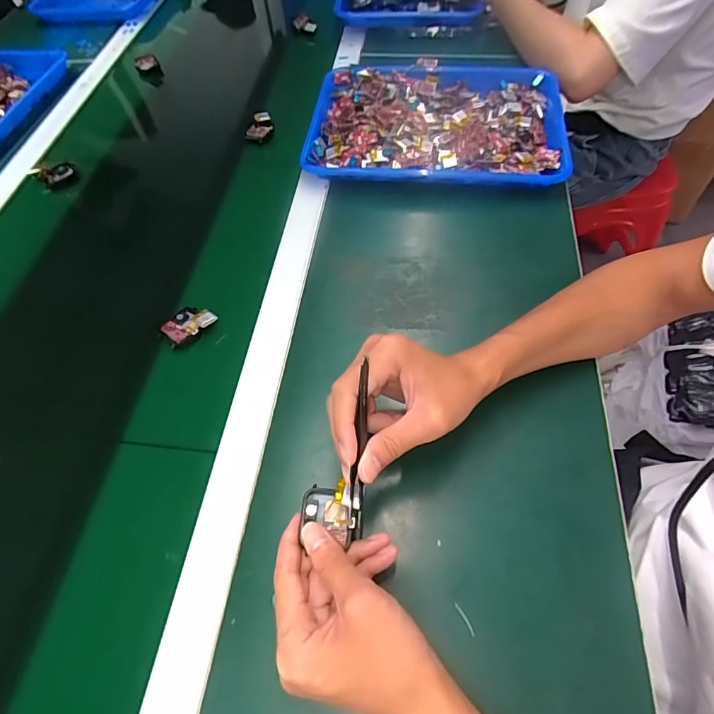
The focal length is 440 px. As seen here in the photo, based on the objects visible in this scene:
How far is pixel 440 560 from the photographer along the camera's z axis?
341 millimetres

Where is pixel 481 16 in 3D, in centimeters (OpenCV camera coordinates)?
(20.4, -56.0, 73.1)

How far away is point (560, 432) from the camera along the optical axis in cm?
38.4

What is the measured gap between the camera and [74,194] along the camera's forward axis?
63.1 centimetres

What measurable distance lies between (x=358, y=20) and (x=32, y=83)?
0.546 metres

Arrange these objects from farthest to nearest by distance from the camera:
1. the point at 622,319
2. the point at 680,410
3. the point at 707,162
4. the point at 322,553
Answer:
the point at 707,162 → the point at 680,410 → the point at 622,319 → the point at 322,553

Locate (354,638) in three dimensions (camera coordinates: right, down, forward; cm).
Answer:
(-0.1, 16.0, 25.3)

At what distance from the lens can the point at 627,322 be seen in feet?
1.282

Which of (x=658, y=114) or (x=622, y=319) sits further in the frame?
(x=658, y=114)

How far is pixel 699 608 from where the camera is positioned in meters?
0.322

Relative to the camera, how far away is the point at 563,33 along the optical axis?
649 millimetres

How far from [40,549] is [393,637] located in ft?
2.537

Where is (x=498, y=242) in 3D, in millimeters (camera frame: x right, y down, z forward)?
(162, -132, 509)

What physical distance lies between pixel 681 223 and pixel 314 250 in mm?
1407

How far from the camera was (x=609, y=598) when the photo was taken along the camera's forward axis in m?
0.314

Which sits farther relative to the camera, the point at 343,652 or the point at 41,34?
the point at 41,34

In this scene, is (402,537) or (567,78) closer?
(402,537)

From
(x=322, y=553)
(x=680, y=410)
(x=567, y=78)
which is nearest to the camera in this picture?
(x=322, y=553)

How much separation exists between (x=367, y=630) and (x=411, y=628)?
2.7 centimetres

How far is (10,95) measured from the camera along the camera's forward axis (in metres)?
0.713

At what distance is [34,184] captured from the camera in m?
0.616

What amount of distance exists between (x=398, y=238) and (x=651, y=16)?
0.452 m

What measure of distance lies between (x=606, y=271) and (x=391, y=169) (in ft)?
0.909
